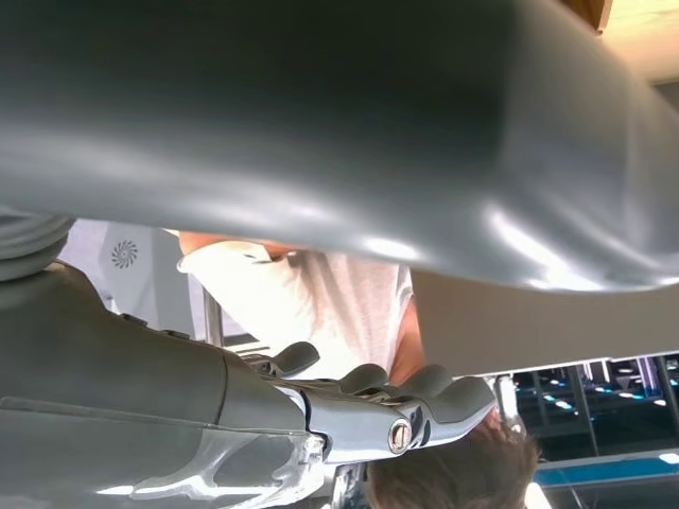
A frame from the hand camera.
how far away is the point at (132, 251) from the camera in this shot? Estimated at 1399 millimetres.
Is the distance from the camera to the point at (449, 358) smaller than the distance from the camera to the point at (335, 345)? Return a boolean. True
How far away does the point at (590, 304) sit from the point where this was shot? It's roughly 323 millimetres from the lens.
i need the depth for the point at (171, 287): Maybe 1432 millimetres.
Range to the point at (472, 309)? Maybe 338 millimetres.
